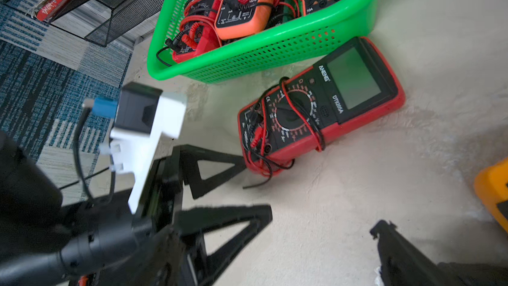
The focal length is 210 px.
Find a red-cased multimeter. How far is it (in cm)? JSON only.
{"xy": [348, 90], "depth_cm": 21.1}
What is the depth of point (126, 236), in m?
0.17
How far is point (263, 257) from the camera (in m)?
0.24
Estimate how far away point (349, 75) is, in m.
0.21
